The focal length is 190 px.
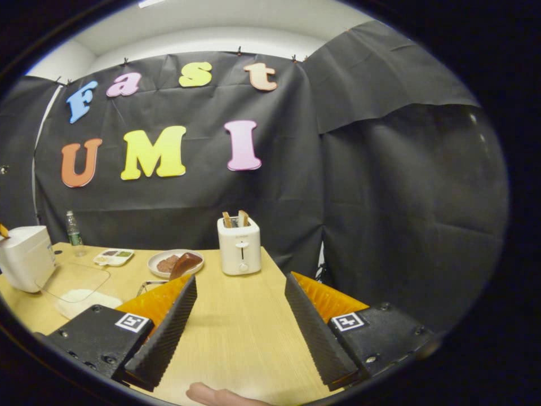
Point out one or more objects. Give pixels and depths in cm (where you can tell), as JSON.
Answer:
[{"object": "wooden table", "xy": [241, 327], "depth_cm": 28.1}, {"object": "cooker", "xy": [24, 256]}, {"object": "white toaster", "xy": [239, 245], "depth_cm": 48.3}]

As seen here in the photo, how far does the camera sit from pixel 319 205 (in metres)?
0.947

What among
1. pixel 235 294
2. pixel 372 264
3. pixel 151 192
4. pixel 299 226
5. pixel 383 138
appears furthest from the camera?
pixel 299 226

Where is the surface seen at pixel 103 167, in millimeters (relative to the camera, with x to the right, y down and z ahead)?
(-843, -225, 613)

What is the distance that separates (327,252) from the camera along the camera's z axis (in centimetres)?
93.1

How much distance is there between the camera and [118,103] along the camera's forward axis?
0.591 metres

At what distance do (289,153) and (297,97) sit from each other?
1.388ft

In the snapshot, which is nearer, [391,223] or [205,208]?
[391,223]

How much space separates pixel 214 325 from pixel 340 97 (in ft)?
3.601

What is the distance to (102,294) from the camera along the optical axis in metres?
0.262

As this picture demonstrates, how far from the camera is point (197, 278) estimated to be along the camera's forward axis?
464 millimetres

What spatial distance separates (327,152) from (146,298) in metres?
0.966

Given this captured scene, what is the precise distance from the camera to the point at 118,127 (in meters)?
0.622

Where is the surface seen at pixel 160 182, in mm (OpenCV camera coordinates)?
(-522, -117, 741)

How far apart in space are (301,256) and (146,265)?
813 millimetres

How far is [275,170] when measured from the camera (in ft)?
2.973

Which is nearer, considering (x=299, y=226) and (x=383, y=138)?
(x=383, y=138)

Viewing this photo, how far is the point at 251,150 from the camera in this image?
0.849 m
